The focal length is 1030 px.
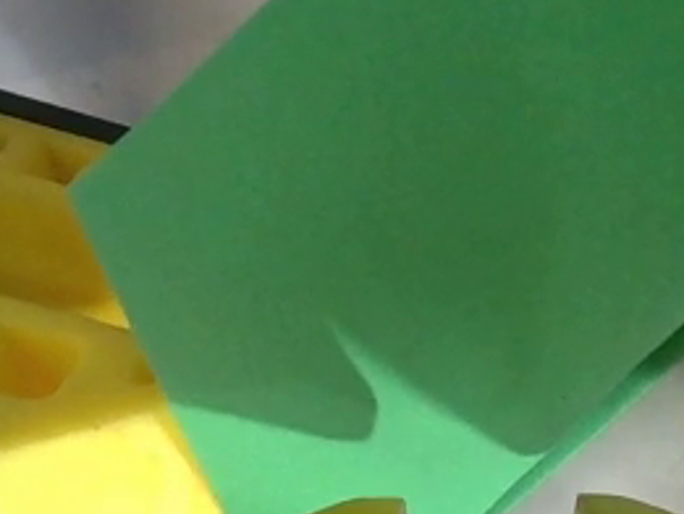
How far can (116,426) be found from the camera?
115 mm

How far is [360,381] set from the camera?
0.099 metres

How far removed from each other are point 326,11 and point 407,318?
2.8 centimetres

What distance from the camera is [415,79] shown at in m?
0.083

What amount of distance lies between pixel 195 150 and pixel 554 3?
0.124 feet

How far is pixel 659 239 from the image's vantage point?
0.076 m

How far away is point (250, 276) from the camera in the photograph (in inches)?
3.91

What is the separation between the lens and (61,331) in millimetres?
124

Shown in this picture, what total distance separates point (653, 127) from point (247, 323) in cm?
4.6

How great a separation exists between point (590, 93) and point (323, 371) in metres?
0.040

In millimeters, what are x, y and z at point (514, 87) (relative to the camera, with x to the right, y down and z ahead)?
(13, -13, 78)

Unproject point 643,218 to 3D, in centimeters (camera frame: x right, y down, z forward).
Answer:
(2.3, -0.3, 7.6)

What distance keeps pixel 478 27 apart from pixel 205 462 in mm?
58

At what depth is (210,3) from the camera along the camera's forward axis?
146 millimetres

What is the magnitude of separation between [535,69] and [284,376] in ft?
0.137

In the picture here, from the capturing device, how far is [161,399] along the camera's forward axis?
0.386 feet

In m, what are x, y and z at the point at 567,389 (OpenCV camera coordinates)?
(0.019, 0.011, 0.088)

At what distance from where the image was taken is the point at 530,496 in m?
0.120
